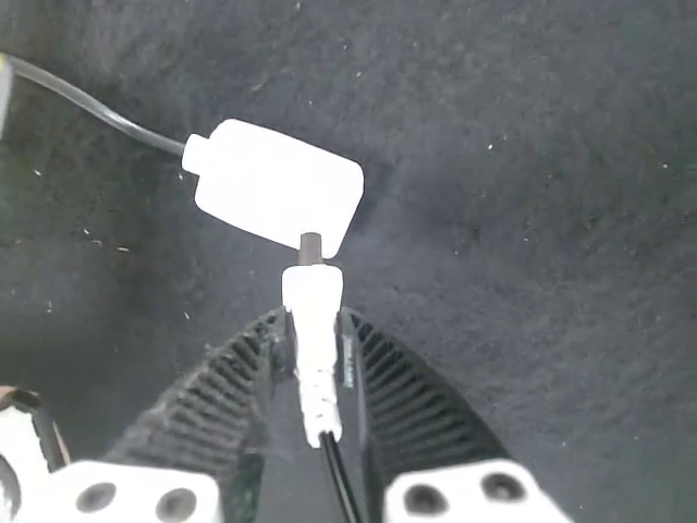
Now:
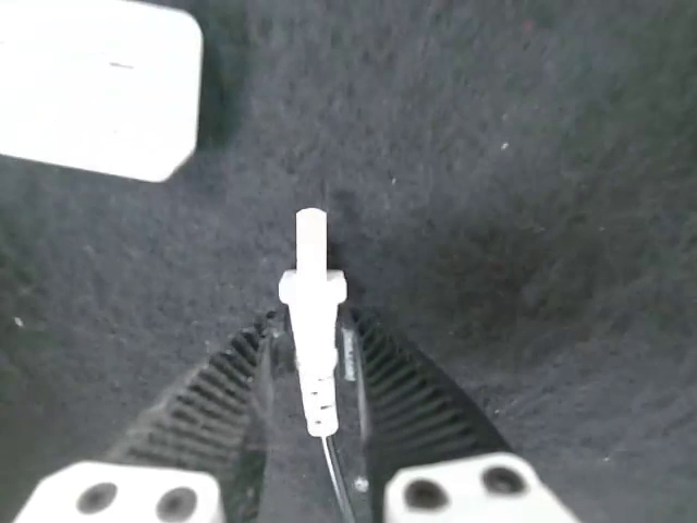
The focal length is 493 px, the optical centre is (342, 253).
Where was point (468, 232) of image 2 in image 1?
[496, 283]
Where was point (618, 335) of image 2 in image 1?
[581, 353]
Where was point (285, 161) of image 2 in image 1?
[390, 232]
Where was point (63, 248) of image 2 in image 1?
[233, 271]
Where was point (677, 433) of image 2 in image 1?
[615, 421]
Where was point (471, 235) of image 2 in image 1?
[497, 285]
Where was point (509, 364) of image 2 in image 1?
[510, 367]
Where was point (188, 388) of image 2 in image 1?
on the gripper
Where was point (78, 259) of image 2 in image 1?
[241, 279]
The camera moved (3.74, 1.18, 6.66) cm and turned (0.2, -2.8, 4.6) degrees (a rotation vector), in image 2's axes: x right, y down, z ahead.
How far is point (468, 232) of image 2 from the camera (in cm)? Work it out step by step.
Match in image 1: (496, 283)
Lens distortion: small
Corrected for the turn = (496, 283) rotated by (-0.2, 2.8, -4.6) degrees = (525, 272)
Shift in x = 525 - 468 = 57 px
Pixels from centre = 525 - 342 = 183 px
Depth = (focal length × move right - pixels from centre × move ahead) / shift = (493 × 3.74 - 183 × 6.66) / 57 = (1843.82 - 1218.78) / 57 = 625.04 / 57 = 11.0 cm
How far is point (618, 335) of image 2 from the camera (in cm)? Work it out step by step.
Match in image 1: (581, 353)
Lens distortion: small
Corrected for the turn = (581, 353) rotated by (-0.2, 2.8, -4.6) degrees = (619, 336)
Shift in x = 619 - 618 = 1 px, too small to triangulate
Depth ≈ 12.6 cm
